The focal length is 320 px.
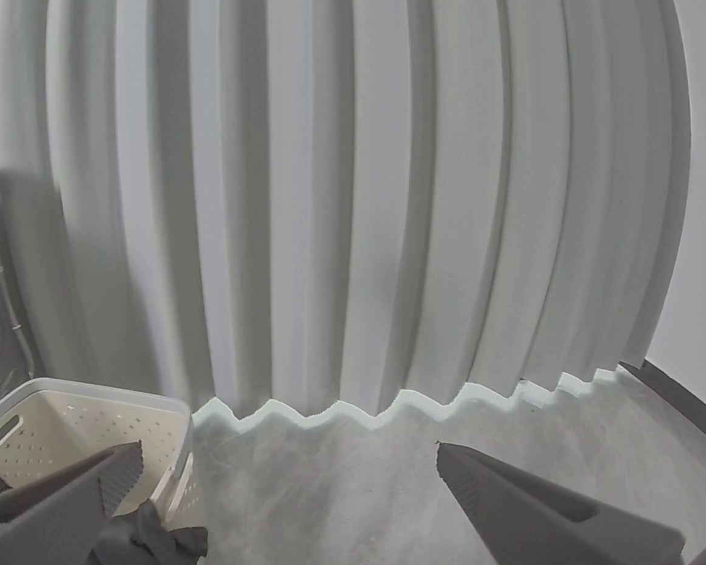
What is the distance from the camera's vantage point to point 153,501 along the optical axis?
0.267 meters

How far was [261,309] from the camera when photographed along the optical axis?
808mm

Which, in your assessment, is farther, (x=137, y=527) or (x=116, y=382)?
(x=116, y=382)

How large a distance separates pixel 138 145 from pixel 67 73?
0.280 meters

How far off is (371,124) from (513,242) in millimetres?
523

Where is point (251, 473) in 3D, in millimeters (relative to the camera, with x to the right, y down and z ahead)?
(-238, 487, 701)

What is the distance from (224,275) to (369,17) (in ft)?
2.362

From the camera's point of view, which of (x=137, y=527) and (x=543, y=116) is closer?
(x=137, y=527)

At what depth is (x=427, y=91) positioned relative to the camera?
711mm

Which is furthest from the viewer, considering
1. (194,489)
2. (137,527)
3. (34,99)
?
(34,99)

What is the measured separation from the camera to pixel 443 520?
0.629m

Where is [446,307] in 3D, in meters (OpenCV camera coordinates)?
(0.268, 0.070, 0.910)

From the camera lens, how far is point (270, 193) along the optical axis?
29.31 inches

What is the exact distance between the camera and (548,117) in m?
0.768

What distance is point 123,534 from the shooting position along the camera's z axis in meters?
0.219

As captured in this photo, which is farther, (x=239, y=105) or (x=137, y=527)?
(x=239, y=105)

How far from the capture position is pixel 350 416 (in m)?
0.953

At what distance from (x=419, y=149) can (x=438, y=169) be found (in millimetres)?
109

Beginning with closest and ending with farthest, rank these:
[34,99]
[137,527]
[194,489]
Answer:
[137,527] < [194,489] < [34,99]

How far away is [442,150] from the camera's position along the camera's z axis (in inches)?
31.38

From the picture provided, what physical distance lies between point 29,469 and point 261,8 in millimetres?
1120

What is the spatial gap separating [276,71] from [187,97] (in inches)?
8.68

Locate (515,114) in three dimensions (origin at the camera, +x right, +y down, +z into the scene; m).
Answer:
(0.458, -0.448, 0.786)
